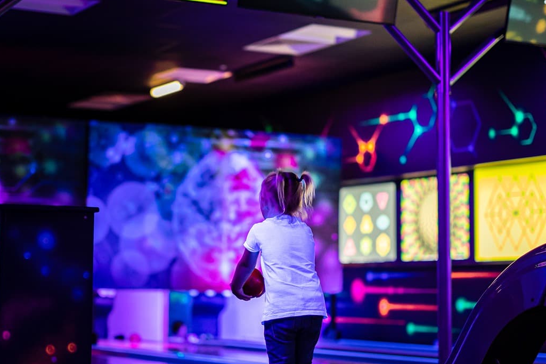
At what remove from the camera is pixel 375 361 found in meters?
8.75

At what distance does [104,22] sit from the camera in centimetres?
874

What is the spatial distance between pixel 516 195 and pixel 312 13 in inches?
190

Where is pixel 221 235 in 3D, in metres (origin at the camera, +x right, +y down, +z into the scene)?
(-0.60, 0.63, 11.32)

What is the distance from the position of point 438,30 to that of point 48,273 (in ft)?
12.0

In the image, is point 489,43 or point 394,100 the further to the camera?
point 394,100

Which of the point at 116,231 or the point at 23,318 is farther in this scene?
the point at 116,231

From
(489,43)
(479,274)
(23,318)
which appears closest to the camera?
(23,318)

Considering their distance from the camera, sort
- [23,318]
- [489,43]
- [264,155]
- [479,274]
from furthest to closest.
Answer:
[264,155]
[479,274]
[489,43]
[23,318]

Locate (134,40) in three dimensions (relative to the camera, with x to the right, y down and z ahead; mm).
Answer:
(-1353, -1378, 9427)

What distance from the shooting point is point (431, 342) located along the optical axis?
1041cm

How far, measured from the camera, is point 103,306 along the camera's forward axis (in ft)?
43.7

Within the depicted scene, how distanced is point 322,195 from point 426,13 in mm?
5801

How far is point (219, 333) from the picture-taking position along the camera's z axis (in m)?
13.0

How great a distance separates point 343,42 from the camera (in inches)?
380

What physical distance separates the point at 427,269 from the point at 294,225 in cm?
681

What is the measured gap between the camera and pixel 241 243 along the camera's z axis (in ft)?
37.4

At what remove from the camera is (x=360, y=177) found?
11.7m

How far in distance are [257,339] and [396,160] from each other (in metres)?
2.92

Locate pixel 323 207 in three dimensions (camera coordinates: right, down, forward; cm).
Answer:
(61, 31, 1188)

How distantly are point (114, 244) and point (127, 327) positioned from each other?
4.88 feet

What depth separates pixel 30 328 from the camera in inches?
142
